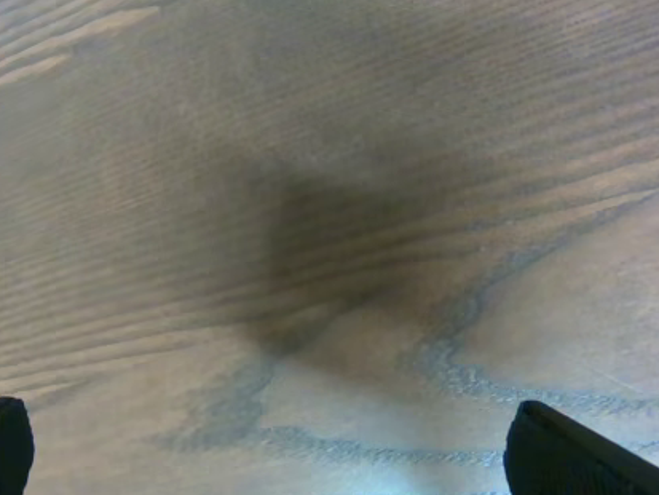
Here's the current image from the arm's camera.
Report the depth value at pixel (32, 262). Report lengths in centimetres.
26.0 cm
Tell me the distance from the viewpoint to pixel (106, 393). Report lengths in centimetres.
24.0 cm
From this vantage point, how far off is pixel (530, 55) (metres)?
0.227 m
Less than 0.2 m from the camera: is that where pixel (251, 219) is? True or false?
false
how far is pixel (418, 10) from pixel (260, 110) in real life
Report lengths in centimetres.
8.5 cm
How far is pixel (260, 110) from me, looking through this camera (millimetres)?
248 mm
